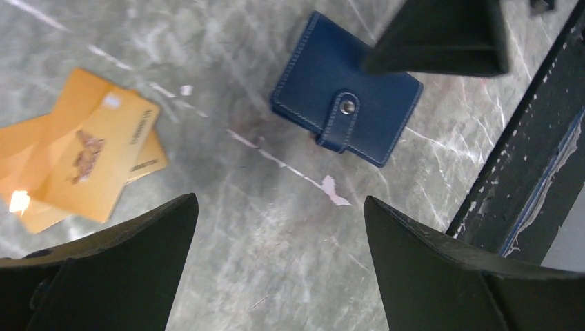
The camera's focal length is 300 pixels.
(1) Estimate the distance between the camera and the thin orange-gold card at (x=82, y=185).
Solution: 0.190 meters or so.
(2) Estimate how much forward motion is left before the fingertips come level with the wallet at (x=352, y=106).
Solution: 0.091 meters or so.
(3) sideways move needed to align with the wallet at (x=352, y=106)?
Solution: 0.049 meters right, approximately.
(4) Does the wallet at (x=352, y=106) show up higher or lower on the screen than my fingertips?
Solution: The wallet at (x=352, y=106) is higher in the image.
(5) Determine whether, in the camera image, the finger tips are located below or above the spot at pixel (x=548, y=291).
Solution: The finger tips appear above the spot at pixel (x=548, y=291) in the camera image.
